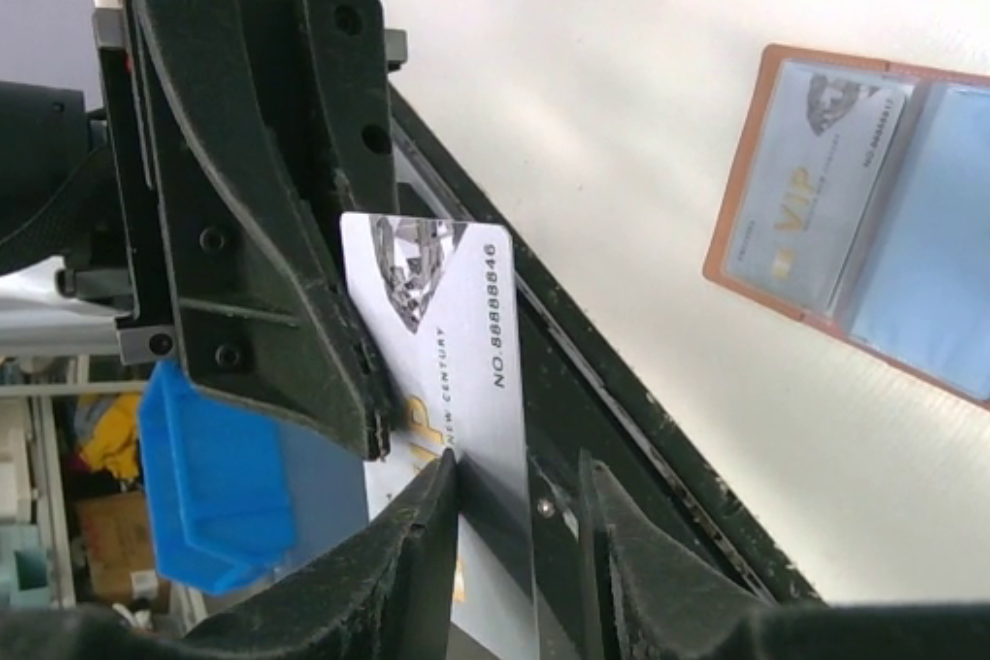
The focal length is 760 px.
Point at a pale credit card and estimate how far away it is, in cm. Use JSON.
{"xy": [829, 125], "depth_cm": 29.7}
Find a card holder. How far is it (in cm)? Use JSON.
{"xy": [890, 185], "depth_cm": 27.8}
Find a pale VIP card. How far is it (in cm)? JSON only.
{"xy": [433, 290], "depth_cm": 13.8}
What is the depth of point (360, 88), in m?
0.189
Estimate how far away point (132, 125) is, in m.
0.191
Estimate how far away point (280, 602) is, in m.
0.082
